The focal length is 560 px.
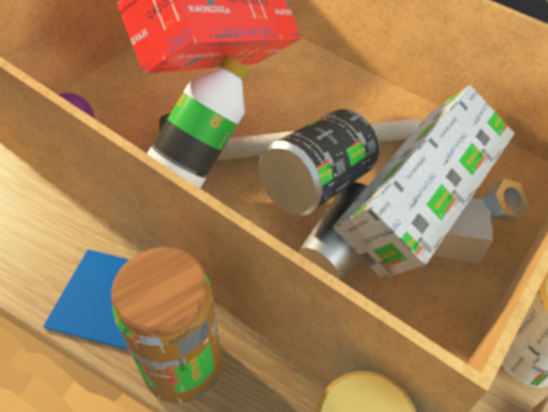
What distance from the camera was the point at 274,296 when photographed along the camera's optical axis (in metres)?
0.47

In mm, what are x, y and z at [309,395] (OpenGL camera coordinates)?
(33, -170, -518)

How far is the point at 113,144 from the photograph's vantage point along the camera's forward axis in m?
0.47

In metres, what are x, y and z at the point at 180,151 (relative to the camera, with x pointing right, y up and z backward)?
(-0.093, 0.055, -0.565)

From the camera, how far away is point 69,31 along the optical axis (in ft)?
2.30

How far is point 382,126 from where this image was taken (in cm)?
67.7

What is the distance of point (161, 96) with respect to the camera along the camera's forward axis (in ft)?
2.42

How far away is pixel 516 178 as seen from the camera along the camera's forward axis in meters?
0.66

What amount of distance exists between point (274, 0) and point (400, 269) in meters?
0.33

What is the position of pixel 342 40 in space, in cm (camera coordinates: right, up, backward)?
(9.6, 23.1, -76.7)

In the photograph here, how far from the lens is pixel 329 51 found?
0.80 metres

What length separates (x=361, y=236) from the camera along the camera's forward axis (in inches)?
19.94

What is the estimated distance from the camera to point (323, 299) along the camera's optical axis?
0.41 metres

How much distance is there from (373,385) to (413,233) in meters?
0.13
